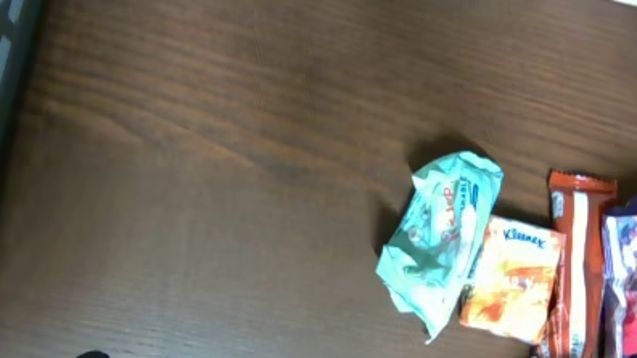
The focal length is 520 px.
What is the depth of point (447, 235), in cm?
31.7
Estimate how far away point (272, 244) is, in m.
0.337
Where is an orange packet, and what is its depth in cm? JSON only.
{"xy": [584, 193], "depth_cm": 36.1}
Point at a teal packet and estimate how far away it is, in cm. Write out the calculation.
Position in the image: (430, 252)
Edge pixels: (406, 311), (472, 153)
Size in pixels = √((472 − 406)² + (311 − 153)²) = 171 px
Real size ≈ 10.8 cm
Distance = focal length × real size ÷ size in pixels = 520 × 10.8 ÷ 171 = 32.8 cm
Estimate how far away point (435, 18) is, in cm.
37.5
